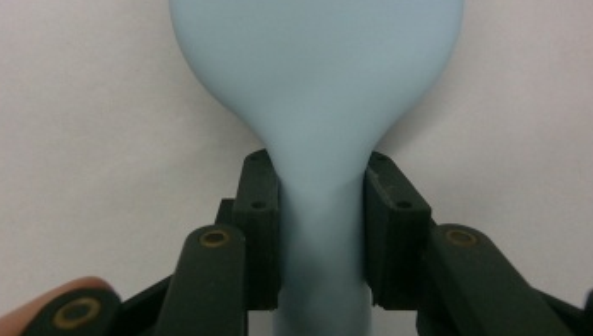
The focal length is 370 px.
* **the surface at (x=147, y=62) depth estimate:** 5.0 in
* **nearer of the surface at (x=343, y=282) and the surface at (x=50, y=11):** The surface at (x=343, y=282)
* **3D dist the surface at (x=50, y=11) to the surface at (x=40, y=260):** 3.5 in
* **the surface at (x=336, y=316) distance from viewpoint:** 3.3 in
